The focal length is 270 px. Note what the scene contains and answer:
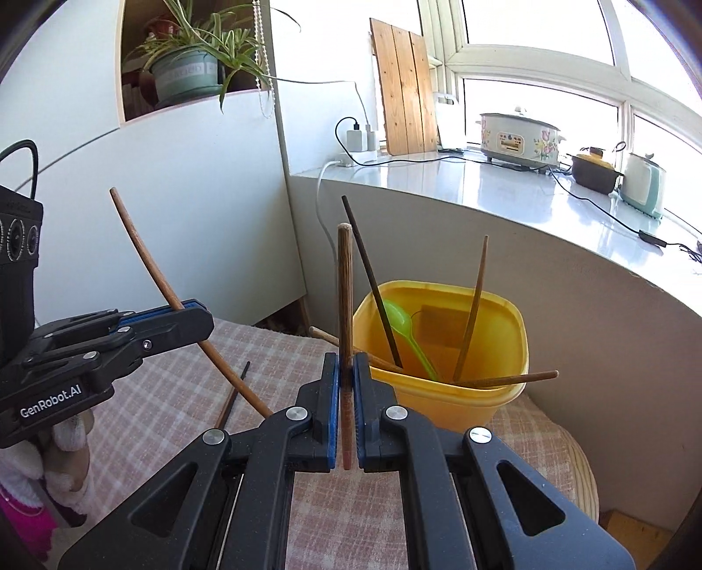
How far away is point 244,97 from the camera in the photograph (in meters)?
0.389

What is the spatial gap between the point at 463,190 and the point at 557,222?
0.485ft

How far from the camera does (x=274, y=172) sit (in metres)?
0.511

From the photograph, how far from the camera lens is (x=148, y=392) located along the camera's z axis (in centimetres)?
30.7

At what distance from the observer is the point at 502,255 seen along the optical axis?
0.274 meters

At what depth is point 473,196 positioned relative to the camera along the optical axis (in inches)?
12.75

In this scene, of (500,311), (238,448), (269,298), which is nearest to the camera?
(238,448)

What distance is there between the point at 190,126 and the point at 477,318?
1.701 ft

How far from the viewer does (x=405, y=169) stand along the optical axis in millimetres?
501

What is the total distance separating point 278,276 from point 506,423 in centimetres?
54.8

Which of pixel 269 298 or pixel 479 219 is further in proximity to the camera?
pixel 269 298

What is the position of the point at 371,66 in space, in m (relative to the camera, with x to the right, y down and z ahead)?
(0.068, -0.587, 0.521)

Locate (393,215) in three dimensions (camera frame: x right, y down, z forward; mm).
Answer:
(69, -110, 377)

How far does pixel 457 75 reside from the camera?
0.705 metres

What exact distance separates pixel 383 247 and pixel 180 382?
0.373 meters

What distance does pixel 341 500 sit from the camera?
0.663 feet

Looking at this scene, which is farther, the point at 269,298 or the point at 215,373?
the point at 269,298

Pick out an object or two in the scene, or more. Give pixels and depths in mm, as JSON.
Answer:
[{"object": "yellow tub", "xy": [474, 394], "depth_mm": 143}]
